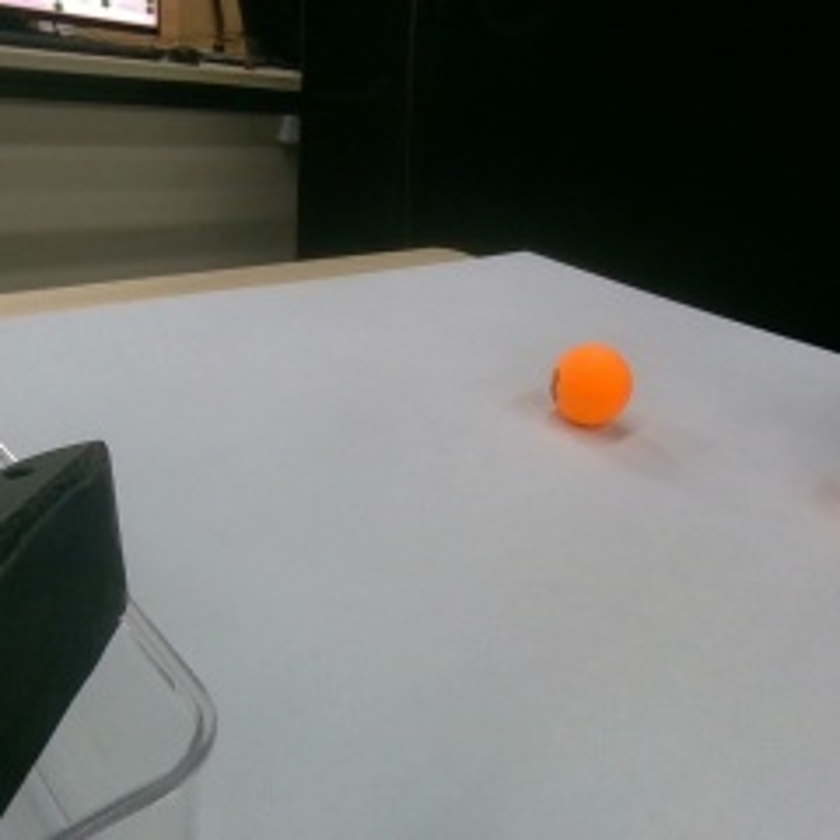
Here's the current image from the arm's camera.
Query: Looking at the picture, what's the actual width of the orange table tennis ball at [593, 376] in inches? Just the number.
Result: 1.5
